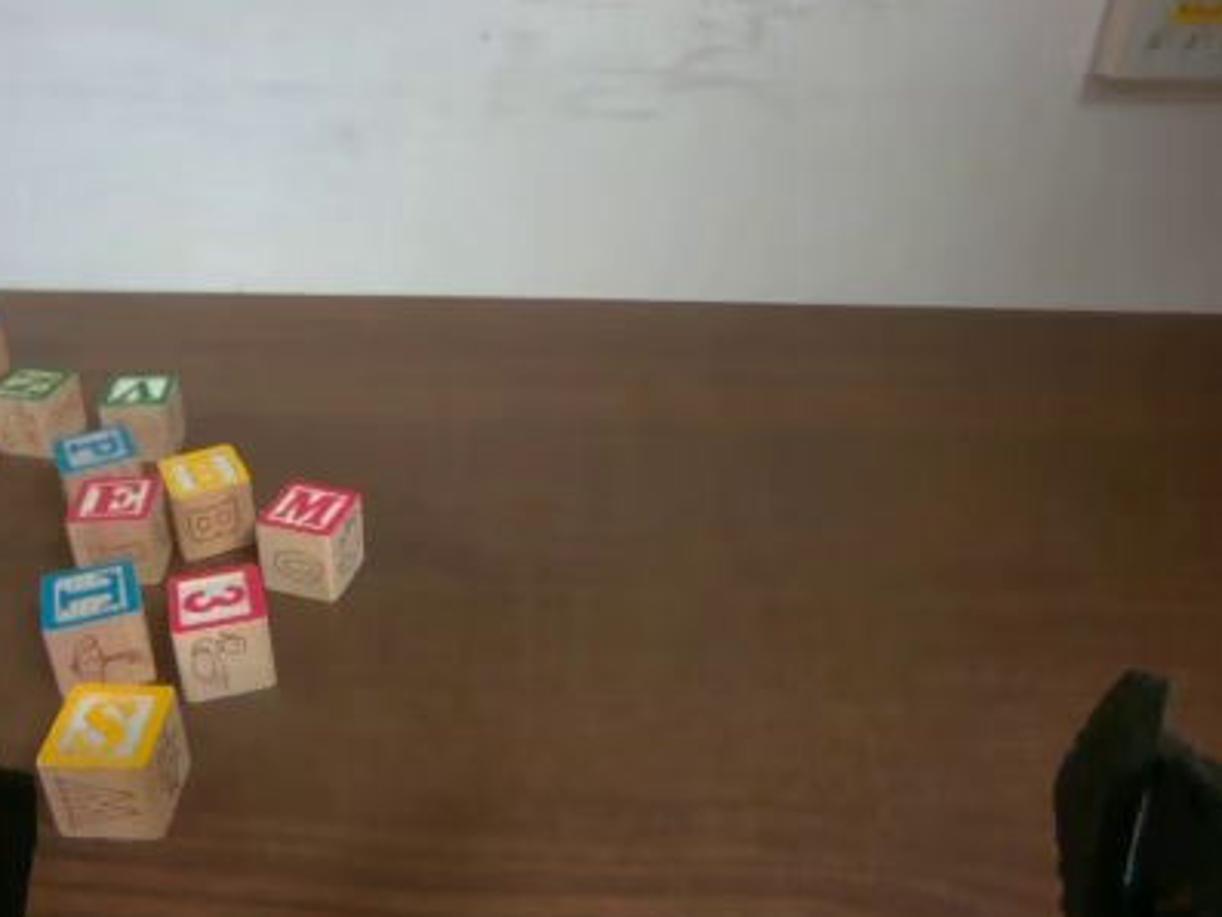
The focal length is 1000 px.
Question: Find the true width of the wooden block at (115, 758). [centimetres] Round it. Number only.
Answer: 4

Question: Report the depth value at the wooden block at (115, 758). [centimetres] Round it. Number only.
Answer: 27

